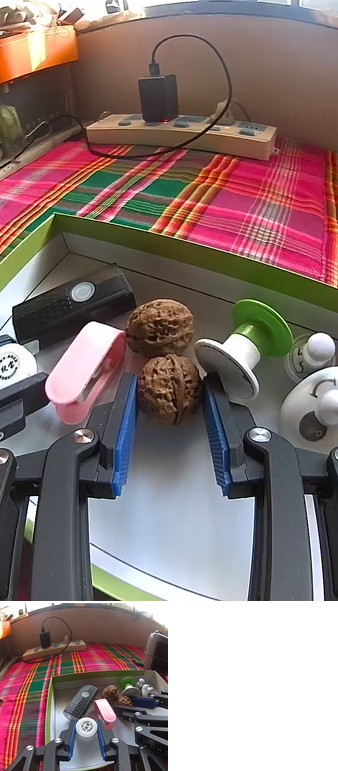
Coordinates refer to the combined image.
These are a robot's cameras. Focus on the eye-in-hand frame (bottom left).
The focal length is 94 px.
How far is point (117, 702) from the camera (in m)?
0.139
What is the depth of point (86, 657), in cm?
28.0
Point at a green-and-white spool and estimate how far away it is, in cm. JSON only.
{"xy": [128, 686], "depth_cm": 15.4}
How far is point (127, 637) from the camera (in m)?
0.403
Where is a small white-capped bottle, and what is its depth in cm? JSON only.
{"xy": [86, 729], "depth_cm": 10.5}
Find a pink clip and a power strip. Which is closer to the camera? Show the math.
Pink clip: pixel (105, 710), depth ≈ 12.3 cm
Power strip: pixel (56, 649), depth ≈ 29.9 cm
Depths: 12.3 < 29.9
Answer: pink clip
